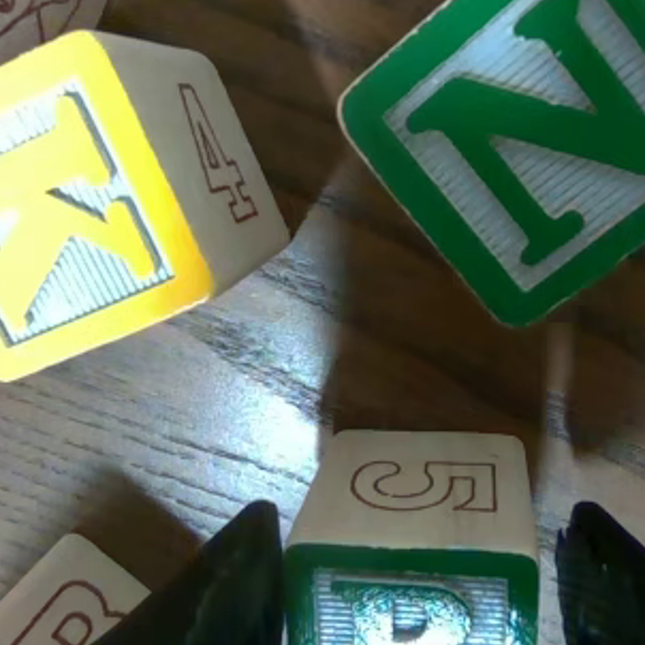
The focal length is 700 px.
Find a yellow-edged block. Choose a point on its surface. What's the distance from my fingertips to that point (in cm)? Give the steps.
Where the fingertips would meet: pixel (408, 543), depth: about 9.5 cm
Yellow-edged block: pixel (65, 197), depth: about 7.2 cm
Forward = object depth - fingertip depth = 7.2 - 9.5 = -2.3 cm
Right of the fingertips: about -3.6 cm
Down from the fingertips: about -4.4 cm
Distance = sqrt(forward^2 + right^2 + down^2) = sqrt((-2.3)^2 + (-3.6)^2 + (-4.4)^2) = 6.1 cm
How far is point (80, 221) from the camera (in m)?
0.073
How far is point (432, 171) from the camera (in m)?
0.067
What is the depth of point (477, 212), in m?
0.068
